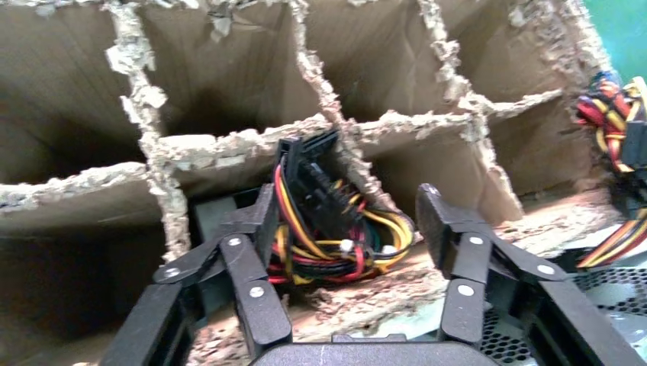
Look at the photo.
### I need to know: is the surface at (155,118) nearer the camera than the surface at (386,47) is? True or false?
True

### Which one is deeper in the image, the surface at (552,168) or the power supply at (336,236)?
surface at (552,168)

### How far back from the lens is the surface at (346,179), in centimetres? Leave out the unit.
17.3

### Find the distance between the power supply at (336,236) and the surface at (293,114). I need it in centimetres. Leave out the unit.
9.5

